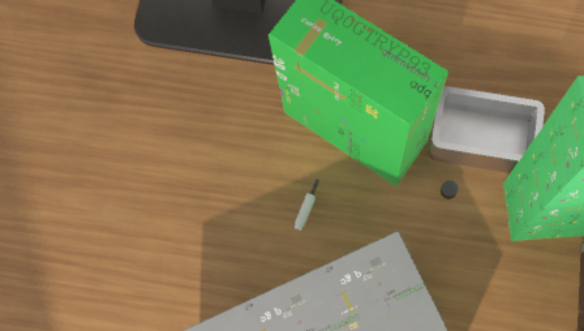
Prompt: What's the range from the camera to pixel 396,319, in metres?
Response: About 0.730 meters.

Prompt: Camera-to-pixel 97,188 range, in metres?
Response: About 0.864 meters.

Prompt: Range to the plug @ 305,207, in metres?
Response: About 0.833 meters.

Prompt: Could you check if pixel 366,258 is closer to the camera than 1 meter?
Response: Yes.

Prompt: For the log: distance between pixel 176,312 and the plug @ 305,207, in metres?
Response: About 0.163 meters.

